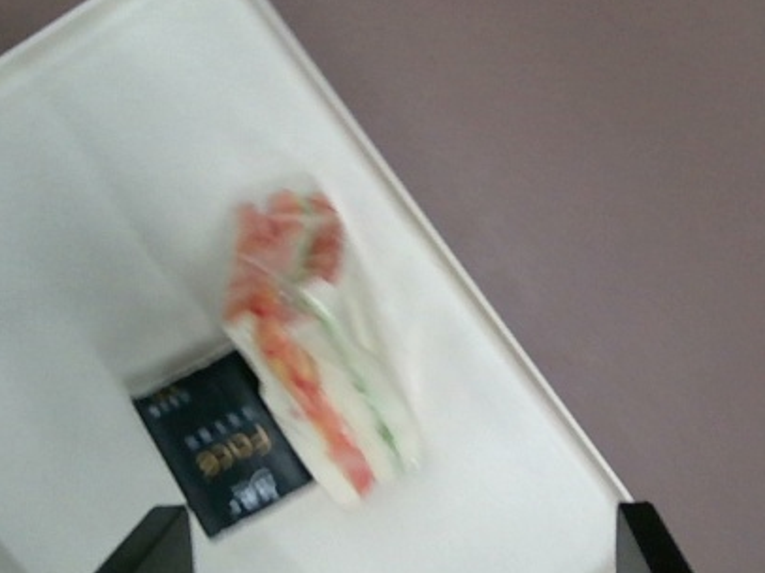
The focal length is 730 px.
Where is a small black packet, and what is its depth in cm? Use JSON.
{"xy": [223, 455], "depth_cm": 32.4}
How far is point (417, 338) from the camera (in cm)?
36.4
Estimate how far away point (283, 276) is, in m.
0.333
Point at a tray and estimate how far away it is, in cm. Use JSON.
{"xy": [34, 221], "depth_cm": 33.4}
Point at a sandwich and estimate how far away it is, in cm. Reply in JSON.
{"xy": [308, 353], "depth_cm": 33.7}
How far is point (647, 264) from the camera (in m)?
0.388
